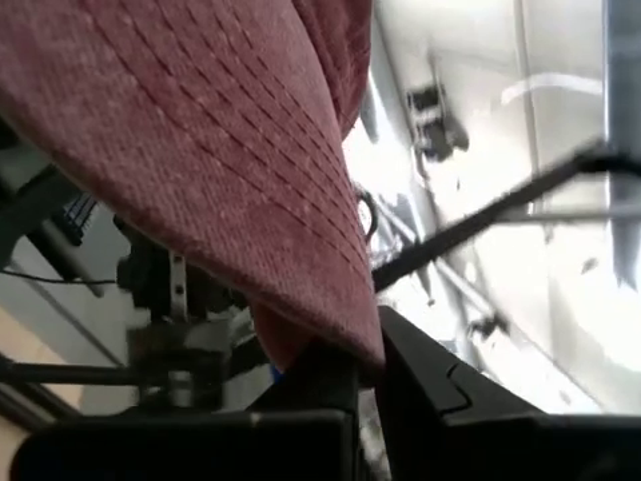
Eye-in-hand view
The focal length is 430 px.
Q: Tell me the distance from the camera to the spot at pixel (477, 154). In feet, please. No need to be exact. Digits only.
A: 13
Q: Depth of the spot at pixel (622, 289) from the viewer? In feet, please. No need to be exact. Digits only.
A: 8
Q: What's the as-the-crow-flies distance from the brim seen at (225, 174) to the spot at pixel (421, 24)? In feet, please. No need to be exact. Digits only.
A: 14
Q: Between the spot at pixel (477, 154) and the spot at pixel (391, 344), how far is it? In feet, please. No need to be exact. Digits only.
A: 13
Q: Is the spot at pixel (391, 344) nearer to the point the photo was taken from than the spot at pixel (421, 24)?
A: Yes
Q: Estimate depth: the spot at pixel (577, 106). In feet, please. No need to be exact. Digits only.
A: 9
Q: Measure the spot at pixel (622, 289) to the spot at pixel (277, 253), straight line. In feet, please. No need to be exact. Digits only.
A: 10
